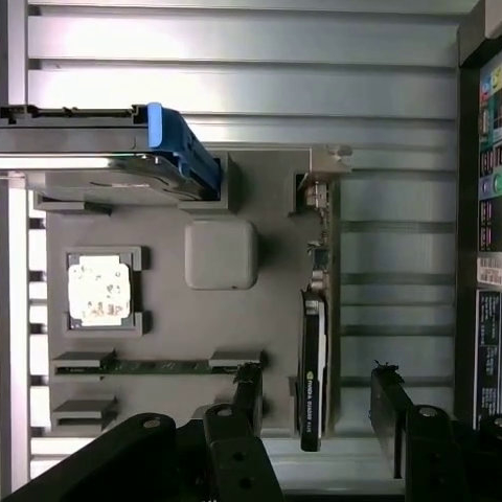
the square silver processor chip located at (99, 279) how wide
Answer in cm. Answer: 4.4
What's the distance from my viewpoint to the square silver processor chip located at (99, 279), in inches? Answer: 11.4
